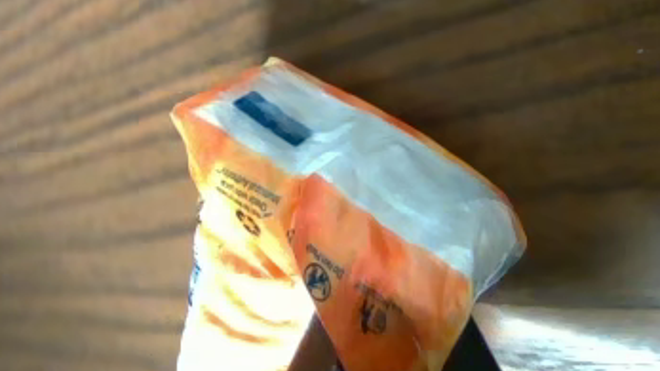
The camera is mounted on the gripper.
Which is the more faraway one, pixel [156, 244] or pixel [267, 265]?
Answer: pixel [156, 244]
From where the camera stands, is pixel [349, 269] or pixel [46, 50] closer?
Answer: pixel [349, 269]
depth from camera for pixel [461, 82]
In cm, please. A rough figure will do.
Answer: around 9 centimeters
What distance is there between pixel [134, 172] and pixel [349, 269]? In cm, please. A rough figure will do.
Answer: around 8 centimeters
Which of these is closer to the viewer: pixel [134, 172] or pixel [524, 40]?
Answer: pixel [524, 40]
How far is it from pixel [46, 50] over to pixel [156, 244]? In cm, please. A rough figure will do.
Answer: around 5 centimeters
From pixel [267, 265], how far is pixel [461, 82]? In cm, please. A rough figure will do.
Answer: around 4 centimeters
